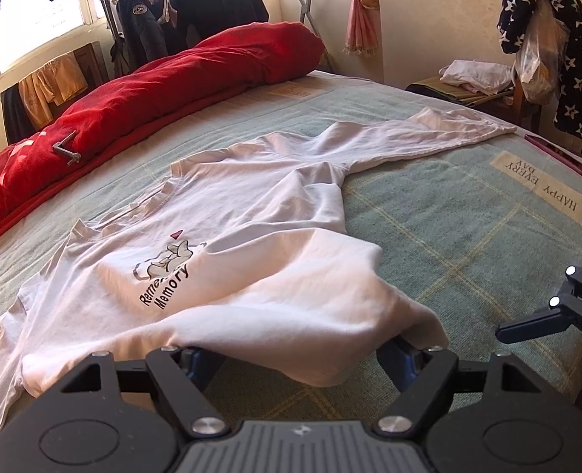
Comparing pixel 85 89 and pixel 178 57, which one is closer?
pixel 178 57

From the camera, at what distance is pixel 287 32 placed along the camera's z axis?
77.5 cm

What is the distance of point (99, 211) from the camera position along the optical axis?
0.450 metres

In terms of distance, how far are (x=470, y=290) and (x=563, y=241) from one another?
159mm

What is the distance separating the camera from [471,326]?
0.207 meters

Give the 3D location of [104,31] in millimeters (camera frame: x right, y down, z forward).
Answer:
(-1305, -1453, 1580)

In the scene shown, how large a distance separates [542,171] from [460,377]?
449 mm

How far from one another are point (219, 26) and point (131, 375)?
2.095m

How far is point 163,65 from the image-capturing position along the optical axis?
0.809m

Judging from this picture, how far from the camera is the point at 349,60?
6.609ft

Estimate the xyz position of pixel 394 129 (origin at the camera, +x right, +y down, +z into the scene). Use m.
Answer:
(0.166, -0.175, 0.474)

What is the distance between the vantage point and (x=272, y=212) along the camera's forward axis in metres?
0.293

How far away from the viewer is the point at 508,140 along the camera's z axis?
43.5 cm

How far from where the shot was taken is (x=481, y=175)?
35.8cm

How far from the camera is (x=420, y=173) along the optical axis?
37.2 centimetres

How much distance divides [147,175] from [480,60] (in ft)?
5.100

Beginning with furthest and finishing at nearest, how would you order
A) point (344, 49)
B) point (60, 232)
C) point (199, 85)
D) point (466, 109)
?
point (344, 49)
point (199, 85)
point (466, 109)
point (60, 232)

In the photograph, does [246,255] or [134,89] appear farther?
[134,89]

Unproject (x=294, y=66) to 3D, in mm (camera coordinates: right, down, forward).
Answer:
(6, -485, 809)

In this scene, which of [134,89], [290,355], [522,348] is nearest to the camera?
[290,355]

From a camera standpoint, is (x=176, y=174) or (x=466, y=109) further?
(x=466, y=109)

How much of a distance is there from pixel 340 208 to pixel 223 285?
0.131m

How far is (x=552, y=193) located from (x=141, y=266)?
1.651ft
